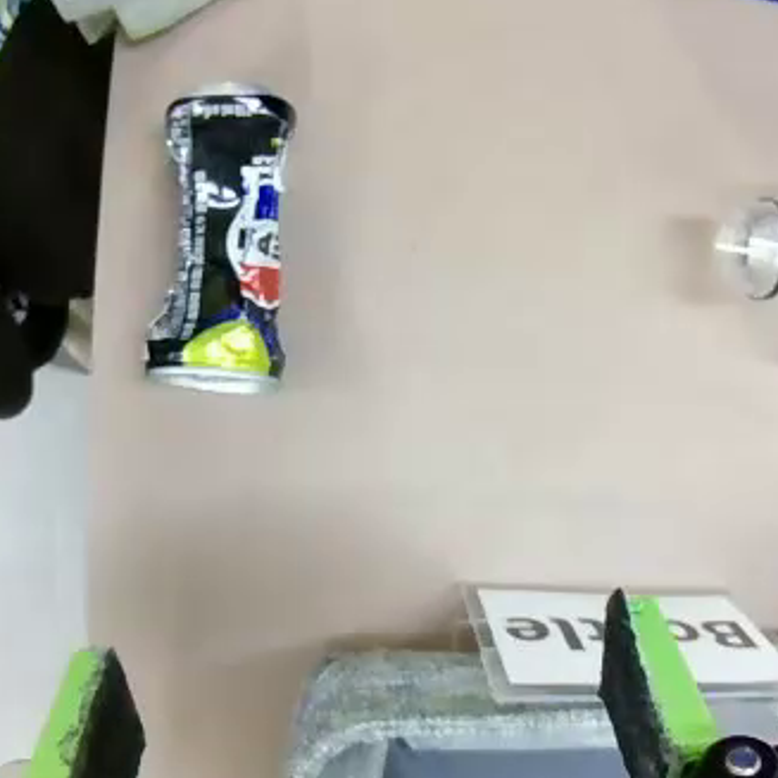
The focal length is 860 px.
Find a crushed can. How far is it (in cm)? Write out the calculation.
Pixel: (224, 246)
Opposite edges: (213, 390), (225, 93)
Apparent size = √((225 - 213)² + (390 - 93)²) = 297 px
Real size ≈ 10.9 cm
Depth = focal length · real size / apparent size = 860 · 10.9 / 297 = 31.6 cm
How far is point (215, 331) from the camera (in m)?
0.295
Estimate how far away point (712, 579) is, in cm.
34.2
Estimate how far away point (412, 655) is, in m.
0.319
